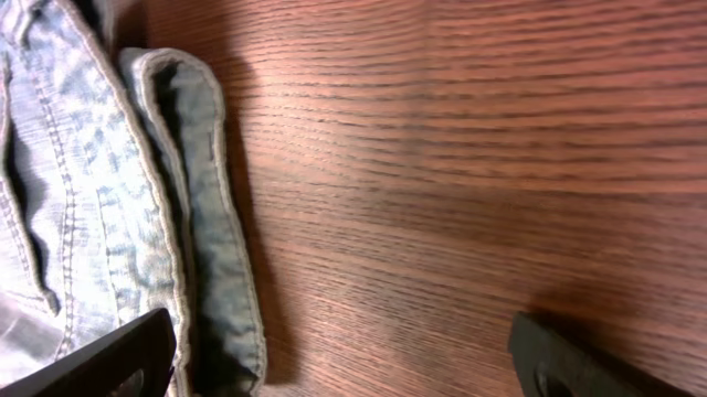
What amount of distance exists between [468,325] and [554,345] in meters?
0.029

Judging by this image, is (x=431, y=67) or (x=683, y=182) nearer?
(x=683, y=182)

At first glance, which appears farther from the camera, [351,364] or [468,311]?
[351,364]

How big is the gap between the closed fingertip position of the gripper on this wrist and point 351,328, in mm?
33

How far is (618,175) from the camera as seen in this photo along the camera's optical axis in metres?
0.083

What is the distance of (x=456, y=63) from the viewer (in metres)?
0.097

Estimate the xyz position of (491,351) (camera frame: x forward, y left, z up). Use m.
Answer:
(0.103, -0.041, -0.044)

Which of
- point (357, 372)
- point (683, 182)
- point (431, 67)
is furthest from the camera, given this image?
point (357, 372)

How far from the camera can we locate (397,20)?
10.4cm

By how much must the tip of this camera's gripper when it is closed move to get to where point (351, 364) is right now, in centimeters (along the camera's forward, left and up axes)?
(3.3, -0.1, -2.5)

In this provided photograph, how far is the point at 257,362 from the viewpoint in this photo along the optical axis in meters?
0.146

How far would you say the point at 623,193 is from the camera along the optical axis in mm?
82

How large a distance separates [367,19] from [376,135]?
0.035 m

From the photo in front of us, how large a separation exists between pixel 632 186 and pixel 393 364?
0.282 ft

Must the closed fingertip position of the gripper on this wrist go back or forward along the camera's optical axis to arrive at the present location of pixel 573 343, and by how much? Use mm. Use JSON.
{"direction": "back", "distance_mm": 21}

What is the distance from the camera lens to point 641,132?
0.080 m

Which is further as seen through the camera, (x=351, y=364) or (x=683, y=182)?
(x=351, y=364)

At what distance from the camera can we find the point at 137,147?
0.450 ft

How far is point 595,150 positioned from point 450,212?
0.038 m

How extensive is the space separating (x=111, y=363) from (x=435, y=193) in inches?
3.41

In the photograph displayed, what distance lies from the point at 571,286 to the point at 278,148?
0.331 ft

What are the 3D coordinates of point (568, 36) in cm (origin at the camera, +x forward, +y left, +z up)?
(8.4, -5.2, 3.8)

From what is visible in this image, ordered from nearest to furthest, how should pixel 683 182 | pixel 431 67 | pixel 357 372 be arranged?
pixel 683 182
pixel 431 67
pixel 357 372

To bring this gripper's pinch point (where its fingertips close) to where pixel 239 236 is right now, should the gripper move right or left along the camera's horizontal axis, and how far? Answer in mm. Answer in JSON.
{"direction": "left", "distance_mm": 44}

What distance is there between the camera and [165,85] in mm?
142

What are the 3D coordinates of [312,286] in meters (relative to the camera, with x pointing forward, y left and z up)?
(0.132, 0.014, -0.033)

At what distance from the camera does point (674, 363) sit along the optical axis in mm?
82
